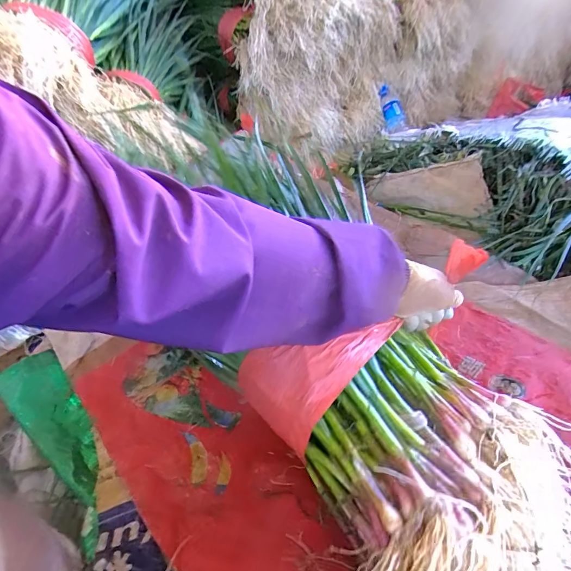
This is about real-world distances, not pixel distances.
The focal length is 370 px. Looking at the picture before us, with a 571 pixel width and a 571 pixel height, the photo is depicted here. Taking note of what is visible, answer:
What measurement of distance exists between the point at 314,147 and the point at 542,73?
0.667 m

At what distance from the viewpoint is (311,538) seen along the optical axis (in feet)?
1.249

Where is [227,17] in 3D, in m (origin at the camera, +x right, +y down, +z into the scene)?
(-0.145, -0.670, 0.918)

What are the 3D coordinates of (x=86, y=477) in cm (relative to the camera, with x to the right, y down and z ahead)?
(-26.3, 25.3, 48.5)

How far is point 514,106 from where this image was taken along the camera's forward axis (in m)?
1.045

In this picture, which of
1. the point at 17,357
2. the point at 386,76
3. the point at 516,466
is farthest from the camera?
the point at 386,76

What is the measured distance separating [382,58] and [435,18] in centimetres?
17.9

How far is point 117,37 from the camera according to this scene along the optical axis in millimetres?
761

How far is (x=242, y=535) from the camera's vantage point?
0.395 metres

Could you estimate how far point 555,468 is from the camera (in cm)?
31.5

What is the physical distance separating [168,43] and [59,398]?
2.535 ft

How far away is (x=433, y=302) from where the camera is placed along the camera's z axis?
0.398m

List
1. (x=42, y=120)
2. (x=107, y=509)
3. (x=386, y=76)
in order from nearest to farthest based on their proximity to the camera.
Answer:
(x=42, y=120) → (x=107, y=509) → (x=386, y=76)

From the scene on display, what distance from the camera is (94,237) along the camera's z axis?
18.9 centimetres

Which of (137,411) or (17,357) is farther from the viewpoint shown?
(17,357)

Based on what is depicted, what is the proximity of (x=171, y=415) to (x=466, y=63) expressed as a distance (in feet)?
3.546

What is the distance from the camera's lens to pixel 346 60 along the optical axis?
3.005 ft

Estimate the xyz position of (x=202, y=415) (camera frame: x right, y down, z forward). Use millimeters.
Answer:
(-120, 187, 529)

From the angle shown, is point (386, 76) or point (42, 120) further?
point (386, 76)

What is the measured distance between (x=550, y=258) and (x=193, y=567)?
66.0cm

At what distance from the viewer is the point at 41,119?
182mm

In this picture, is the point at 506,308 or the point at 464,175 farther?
the point at 464,175

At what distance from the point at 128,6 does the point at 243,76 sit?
0.276 metres
